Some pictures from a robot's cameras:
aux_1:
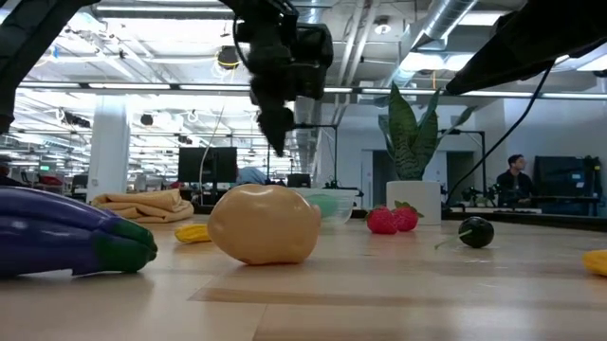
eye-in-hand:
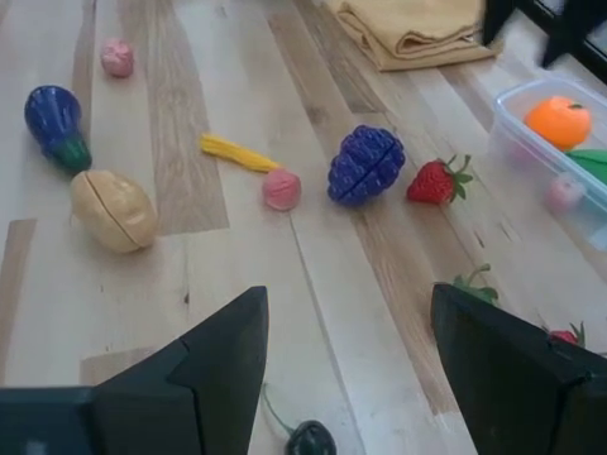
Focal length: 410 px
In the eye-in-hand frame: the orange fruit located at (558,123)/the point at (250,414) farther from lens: The orange fruit located at (558,123)
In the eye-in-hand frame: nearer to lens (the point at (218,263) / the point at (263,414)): The point at (263,414)
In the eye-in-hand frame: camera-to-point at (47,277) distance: 24.2 cm
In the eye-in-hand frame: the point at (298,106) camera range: 38.0 cm
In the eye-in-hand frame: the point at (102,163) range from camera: 30.2 cm
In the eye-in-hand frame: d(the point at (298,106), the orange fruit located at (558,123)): 23.0 cm
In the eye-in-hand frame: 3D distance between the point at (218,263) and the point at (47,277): 9.8 cm
